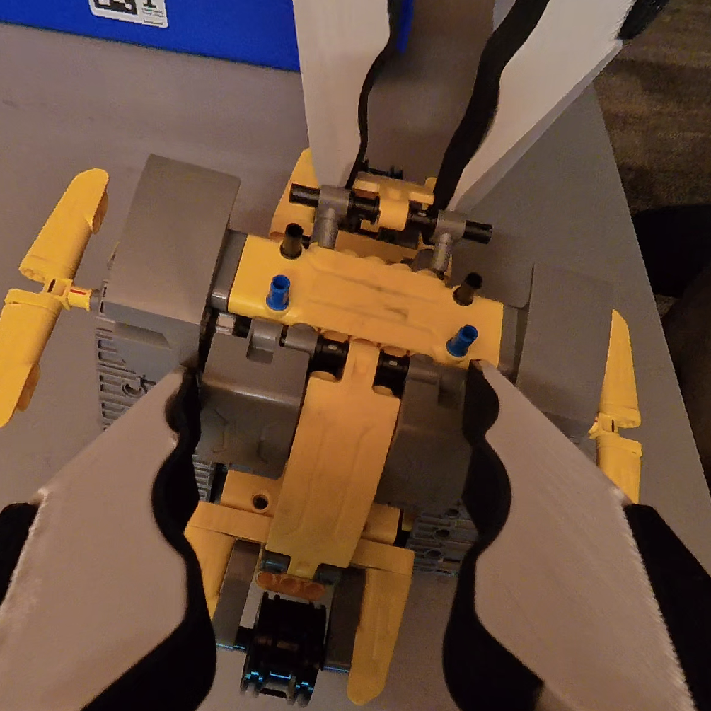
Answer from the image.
Question: What is the true 3D distance from the yellow-and-grey brick model @ column 351, row 310 to pixel column 458, row 54 (meters)? Return JSON.
Answer: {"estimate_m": 0.310}

Question: Report the depth value at pixel column 336, row 581. Measure in meters. Return JSON.
Answer: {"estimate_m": 0.164}

Question: Which sits further from the lens, pixel column 608, row 674 or pixel column 140, row 195? Return JSON.
Answer: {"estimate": "pixel column 140, row 195"}

Question: Can you measure pixel column 625, row 84 to pixel column 336, row 581 (meters)? Return JSON.
Answer: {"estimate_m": 1.791}

Question: What's the range from the camera to the yellow-and-grey brick model @ column 351, row 310 (meters)? Return JSON.
Answer: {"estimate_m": 0.151}

Question: Which is closer: pixel column 374, row 376, pixel column 625, row 84? Return JSON.
Answer: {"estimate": "pixel column 374, row 376"}

Question: Is pixel column 85, row 693 or pixel column 458, row 54 the nearer one? Return JSON.
Answer: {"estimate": "pixel column 85, row 693"}

